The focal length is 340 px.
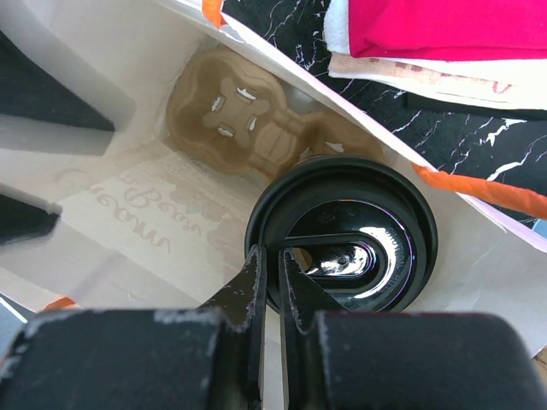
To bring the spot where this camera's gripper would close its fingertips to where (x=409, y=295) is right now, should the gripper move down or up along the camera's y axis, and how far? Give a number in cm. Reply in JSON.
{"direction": "down", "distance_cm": 1.9}

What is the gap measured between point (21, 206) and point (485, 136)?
38.9cm

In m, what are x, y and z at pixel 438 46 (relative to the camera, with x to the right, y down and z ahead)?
(0.136, -0.137, 0.280)

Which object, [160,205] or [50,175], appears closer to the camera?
[50,175]

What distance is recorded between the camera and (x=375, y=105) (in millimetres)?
344

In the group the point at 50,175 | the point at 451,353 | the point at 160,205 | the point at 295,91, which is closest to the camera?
the point at 451,353

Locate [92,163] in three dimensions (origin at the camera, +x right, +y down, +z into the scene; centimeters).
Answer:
(-11.5, -2.8, 20.8)

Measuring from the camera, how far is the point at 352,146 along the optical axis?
0.319m

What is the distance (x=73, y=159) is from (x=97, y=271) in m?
0.081

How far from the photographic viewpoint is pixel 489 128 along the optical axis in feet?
1.124

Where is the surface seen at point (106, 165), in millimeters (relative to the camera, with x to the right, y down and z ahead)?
(-111, -28, 216)

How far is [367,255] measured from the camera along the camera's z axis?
14.7 centimetres

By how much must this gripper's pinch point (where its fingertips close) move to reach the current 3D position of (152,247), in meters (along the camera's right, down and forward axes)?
(-0.068, 0.002, 0.037)

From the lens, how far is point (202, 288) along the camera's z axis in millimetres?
184

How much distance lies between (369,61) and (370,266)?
0.242 metres

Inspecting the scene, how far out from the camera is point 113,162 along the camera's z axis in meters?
0.223

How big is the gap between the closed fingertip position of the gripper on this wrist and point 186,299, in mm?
55

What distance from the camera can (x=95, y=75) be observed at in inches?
7.53

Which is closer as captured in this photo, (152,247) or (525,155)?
(152,247)

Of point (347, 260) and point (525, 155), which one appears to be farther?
point (525, 155)

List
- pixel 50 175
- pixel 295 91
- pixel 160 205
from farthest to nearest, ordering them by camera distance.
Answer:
1. pixel 295 91
2. pixel 160 205
3. pixel 50 175

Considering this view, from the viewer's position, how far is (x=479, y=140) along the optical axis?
1.137 feet

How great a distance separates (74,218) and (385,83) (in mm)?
297

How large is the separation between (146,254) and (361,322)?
0.543 ft

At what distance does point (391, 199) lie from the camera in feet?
0.454

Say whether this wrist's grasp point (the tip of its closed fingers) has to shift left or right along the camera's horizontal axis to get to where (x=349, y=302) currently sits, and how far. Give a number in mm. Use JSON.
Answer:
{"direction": "right", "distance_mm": 34}

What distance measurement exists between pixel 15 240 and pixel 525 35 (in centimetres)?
36.3
